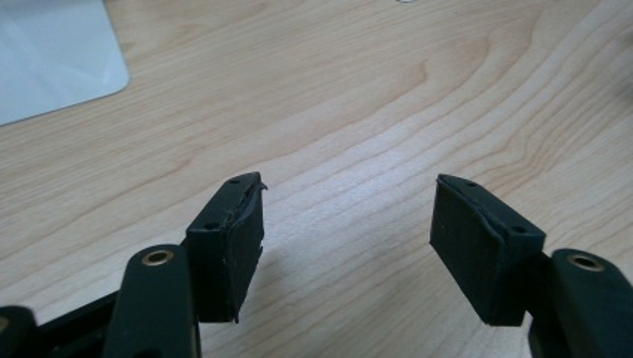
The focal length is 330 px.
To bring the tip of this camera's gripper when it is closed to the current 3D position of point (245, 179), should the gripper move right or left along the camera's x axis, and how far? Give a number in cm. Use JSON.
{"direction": "left", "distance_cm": 3.0}

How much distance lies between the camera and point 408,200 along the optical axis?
0.13 metres

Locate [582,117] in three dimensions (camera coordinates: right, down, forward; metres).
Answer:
(0.133, -0.031, 0.161)

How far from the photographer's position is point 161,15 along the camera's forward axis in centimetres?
19.5

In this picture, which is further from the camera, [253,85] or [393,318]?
[253,85]

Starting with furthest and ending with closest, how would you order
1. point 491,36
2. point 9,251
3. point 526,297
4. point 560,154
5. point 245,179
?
point 491,36, point 560,154, point 9,251, point 245,179, point 526,297

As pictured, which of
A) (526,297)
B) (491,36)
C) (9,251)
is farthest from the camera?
(491,36)

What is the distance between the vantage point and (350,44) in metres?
0.19

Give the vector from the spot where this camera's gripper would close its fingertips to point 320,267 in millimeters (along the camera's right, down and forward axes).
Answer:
(-8, 24, 1)

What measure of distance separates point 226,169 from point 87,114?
0.07 meters

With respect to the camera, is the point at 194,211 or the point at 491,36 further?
the point at 491,36

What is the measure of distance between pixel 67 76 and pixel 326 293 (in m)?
0.17

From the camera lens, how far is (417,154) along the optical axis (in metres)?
0.14

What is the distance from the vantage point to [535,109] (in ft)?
0.53

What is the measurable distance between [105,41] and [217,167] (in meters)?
0.11

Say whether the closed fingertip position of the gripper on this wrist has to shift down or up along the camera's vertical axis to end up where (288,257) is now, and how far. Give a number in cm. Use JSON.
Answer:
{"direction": "down", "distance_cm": 2.0}

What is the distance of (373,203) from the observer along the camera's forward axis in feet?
0.42

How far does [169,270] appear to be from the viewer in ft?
0.20

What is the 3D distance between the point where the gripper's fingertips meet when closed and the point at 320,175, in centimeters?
2.5

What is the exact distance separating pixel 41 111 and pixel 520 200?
0.707 ft

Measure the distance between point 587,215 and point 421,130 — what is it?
74 mm

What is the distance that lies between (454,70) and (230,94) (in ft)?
0.40

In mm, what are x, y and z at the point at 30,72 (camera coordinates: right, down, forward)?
(-144, -54, 162)

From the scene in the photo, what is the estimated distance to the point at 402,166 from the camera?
0.14m

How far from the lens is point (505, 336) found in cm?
10.4

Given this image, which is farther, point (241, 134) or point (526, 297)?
point (241, 134)

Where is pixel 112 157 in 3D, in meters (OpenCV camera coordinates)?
(-0.087, -0.009, 0.136)
